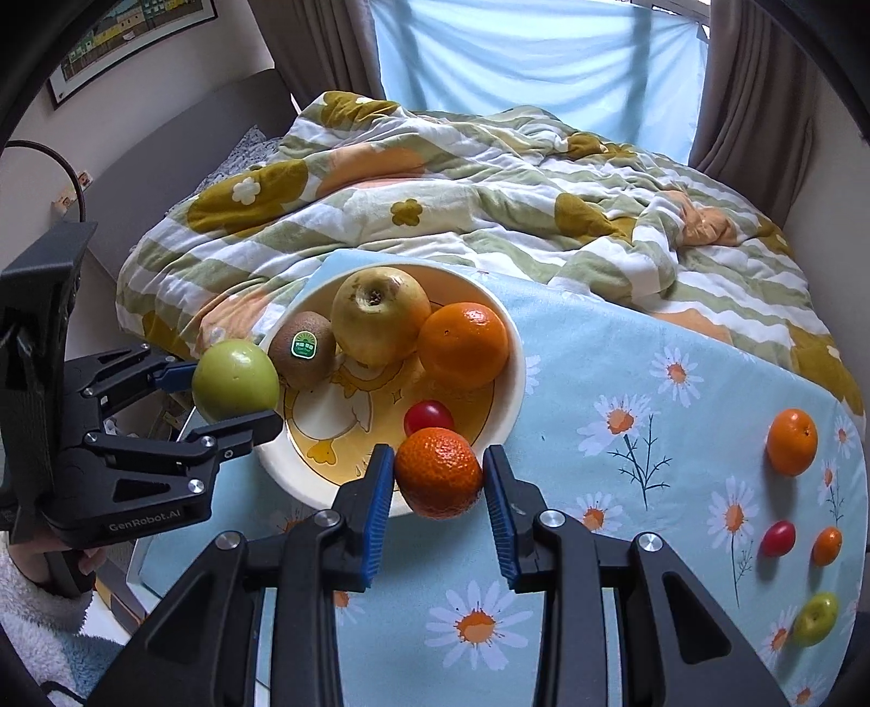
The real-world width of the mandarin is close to 3 cm.
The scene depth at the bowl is 20 cm.
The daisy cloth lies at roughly 20 cm from the camera.
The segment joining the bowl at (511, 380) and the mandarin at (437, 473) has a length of 11 cm.
